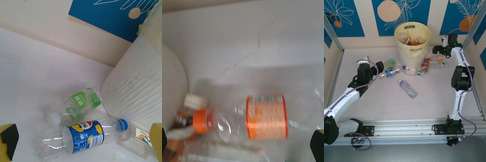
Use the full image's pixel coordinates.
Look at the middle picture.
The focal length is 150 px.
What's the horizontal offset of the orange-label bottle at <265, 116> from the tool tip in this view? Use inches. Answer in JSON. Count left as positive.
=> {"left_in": -1.1}
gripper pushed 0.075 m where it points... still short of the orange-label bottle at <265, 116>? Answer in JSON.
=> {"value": false}
